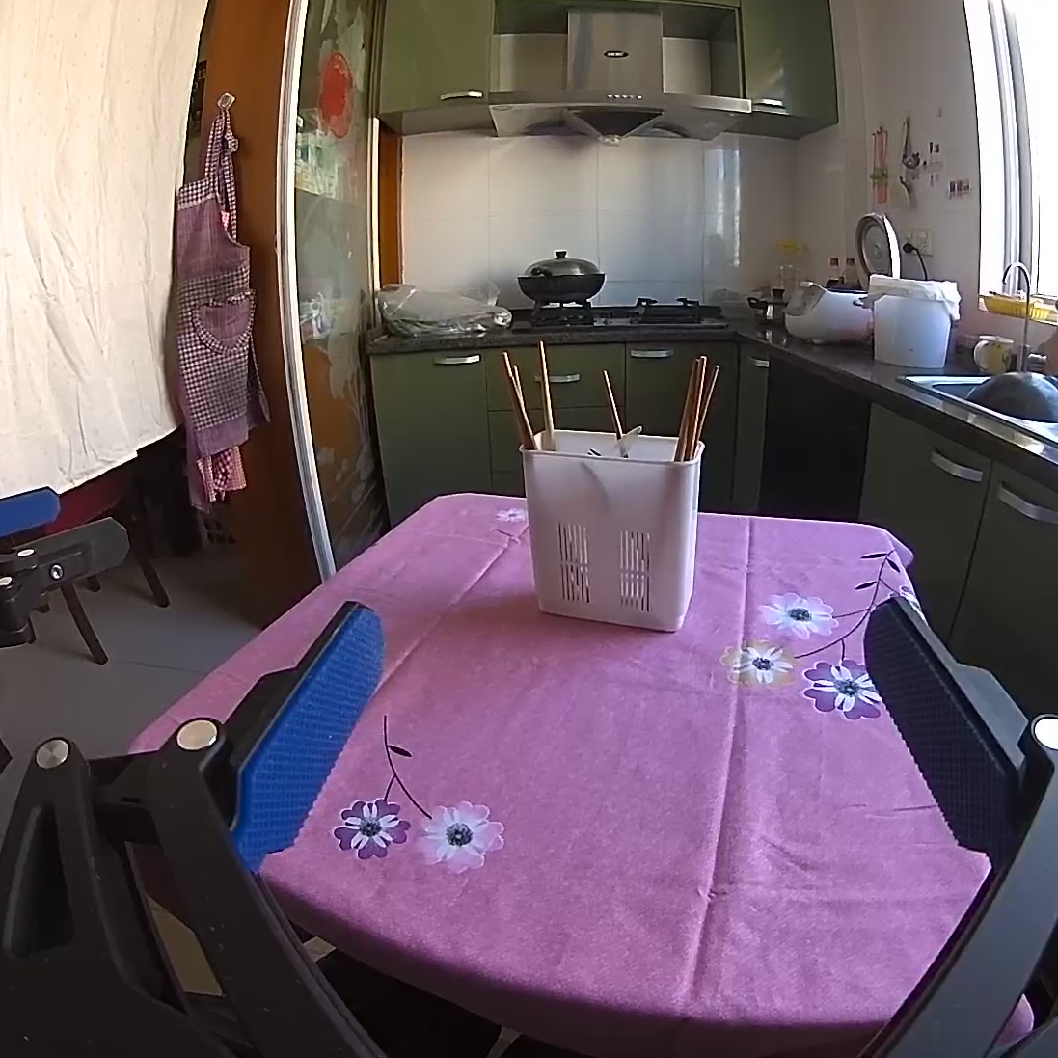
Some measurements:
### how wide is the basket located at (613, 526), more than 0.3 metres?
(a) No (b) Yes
(a) No

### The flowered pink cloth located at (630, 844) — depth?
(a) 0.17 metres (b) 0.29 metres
(b) 0.29 metres

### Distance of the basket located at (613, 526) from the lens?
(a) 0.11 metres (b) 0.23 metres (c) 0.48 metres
(c) 0.48 metres

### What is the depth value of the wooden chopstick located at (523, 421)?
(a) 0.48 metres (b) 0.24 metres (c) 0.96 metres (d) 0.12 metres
(a) 0.48 metres

